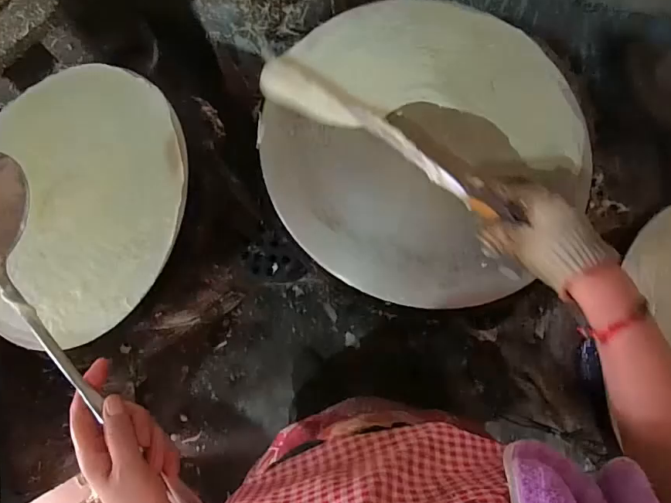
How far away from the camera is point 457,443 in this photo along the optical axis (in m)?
0.33

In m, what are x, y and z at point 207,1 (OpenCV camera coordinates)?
(-0.202, -0.426, 0.697)

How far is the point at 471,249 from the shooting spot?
48.9 cm

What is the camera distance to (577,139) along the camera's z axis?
49.9 cm

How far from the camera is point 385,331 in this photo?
52.08 inches

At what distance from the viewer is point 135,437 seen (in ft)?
1.04

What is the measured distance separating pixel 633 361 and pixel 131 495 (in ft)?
1.30

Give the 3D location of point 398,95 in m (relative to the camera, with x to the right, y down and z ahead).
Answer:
(0.070, -0.175, 0.505)

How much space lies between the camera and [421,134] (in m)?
0.49

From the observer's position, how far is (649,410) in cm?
29.2

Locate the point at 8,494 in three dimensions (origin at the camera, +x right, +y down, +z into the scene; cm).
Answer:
(-50.7, 35.5, 53.1)

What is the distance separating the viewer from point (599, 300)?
0.33 m

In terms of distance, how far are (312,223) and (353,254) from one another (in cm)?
5.5

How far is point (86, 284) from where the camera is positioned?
1.668 ft

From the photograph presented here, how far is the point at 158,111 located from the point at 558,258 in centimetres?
46.1
